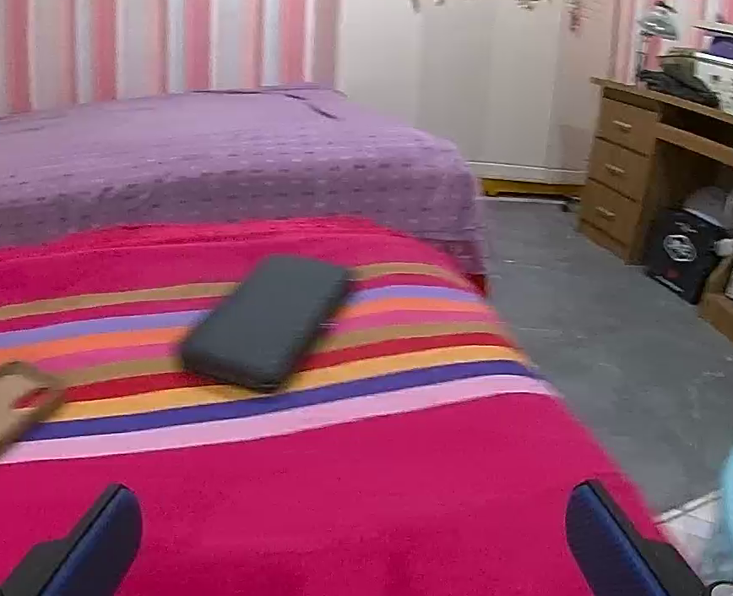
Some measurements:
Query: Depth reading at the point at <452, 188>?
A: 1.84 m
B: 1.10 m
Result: B
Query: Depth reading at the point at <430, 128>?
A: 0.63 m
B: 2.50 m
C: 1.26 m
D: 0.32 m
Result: B
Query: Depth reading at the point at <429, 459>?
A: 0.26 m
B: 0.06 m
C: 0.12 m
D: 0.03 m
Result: A
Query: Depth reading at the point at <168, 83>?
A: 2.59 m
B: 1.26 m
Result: A
